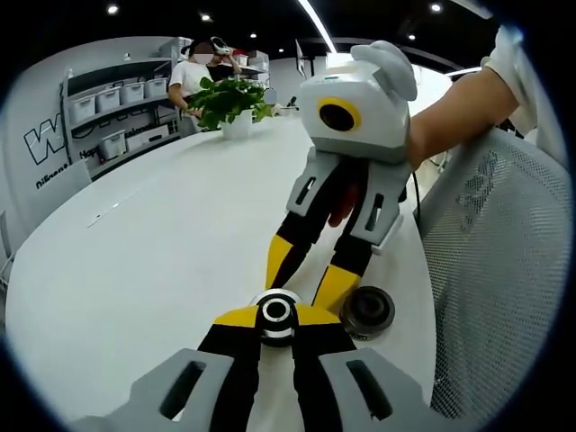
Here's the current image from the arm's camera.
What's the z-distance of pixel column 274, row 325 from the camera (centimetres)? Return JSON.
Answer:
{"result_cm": 11.3}
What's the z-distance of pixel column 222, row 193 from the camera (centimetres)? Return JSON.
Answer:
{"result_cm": 31.7}
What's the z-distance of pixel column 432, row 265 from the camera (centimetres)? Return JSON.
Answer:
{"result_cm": 17.6}
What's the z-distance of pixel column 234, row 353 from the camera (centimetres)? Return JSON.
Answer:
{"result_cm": 6.1}
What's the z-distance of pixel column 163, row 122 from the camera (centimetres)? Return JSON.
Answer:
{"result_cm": 202.4}
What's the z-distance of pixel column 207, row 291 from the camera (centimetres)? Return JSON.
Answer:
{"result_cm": 15.7}
